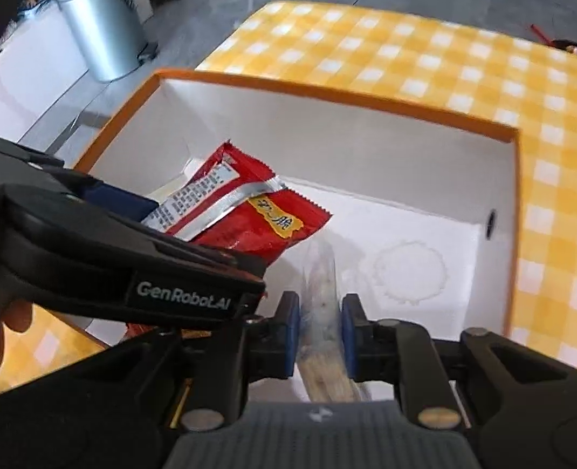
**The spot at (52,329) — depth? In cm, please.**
Looks like 31 centimeters.

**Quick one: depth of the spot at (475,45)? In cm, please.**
About 45 centimeters from the camera.

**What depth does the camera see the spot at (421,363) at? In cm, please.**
It's 8 centimeters away.

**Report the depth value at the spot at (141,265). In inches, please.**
The depth is 4 inches.

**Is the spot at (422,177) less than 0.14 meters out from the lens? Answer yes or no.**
No.

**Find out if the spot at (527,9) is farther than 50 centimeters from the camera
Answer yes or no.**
Yes.

